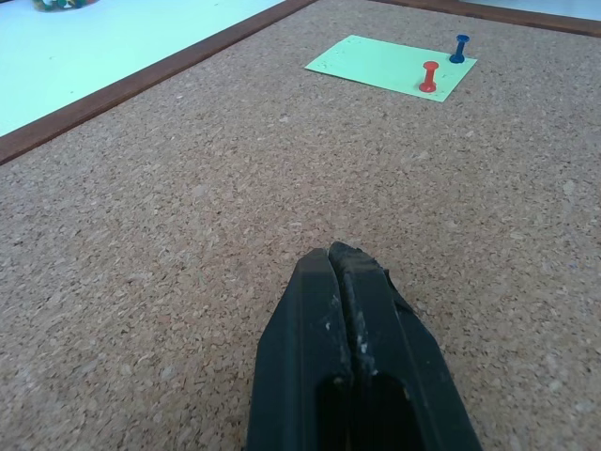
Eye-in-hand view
Input: Estimate how far from the lens point (274,84) is. Report lengths in m.
Output: Roughly 0.185 metres
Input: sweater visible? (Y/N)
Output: N
Input: Locate a red pin and estimate the distance from the camera (m).
Output: (429,77), 0.169 metres
